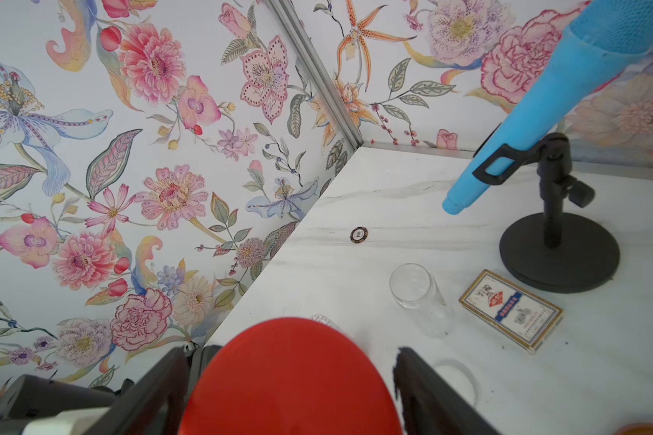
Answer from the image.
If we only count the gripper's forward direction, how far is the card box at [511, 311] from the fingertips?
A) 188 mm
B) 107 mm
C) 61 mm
A
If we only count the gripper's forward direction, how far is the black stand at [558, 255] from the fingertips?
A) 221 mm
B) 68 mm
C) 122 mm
A
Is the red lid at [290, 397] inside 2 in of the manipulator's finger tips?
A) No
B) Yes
B
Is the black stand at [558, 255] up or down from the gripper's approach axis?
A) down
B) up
A
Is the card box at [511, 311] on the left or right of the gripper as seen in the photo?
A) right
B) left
A
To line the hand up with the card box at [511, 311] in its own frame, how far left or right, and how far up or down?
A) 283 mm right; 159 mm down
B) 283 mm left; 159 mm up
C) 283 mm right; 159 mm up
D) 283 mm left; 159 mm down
A
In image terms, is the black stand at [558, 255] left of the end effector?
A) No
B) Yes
A
